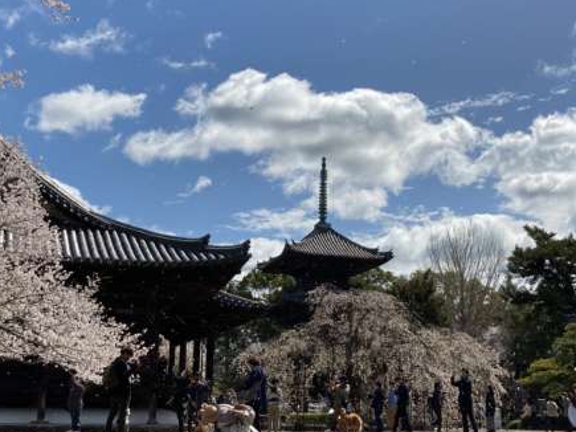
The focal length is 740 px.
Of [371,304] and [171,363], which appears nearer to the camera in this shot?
[171,363]

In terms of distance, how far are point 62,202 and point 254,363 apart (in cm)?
989

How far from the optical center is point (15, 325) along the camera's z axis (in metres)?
15.0

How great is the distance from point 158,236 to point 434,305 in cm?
2253

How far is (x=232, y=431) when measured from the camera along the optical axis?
42.7 feet

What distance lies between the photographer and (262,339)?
55.8 metres

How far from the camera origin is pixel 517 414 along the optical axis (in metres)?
41.4

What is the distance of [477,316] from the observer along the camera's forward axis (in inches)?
1686

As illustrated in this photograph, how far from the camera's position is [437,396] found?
74.5 ft

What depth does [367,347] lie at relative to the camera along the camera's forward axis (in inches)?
1086

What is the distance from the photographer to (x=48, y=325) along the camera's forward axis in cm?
1538

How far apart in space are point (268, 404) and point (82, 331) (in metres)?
8.05

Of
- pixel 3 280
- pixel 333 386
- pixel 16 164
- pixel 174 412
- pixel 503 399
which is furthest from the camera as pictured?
pixel 503 399

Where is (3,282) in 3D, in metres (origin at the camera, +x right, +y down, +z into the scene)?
(-5.41, 1.27, 14.53)

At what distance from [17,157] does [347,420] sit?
10.6m

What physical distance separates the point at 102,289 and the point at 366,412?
41.4ft

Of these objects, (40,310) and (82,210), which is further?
(82,210)

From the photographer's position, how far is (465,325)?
4209cm

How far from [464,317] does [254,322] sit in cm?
1894

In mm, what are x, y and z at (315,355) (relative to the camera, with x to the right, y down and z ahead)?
(1074, 5339, 28362)

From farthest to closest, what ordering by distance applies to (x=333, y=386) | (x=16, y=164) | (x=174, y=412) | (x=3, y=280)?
(x=333, y=386), (x=174, y=412), (x=16, y=164), (x=3, y=280)

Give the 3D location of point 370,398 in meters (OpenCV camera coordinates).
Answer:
(3.13, 6.93, 28.12)

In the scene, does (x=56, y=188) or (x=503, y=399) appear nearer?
(x=56, y=188)
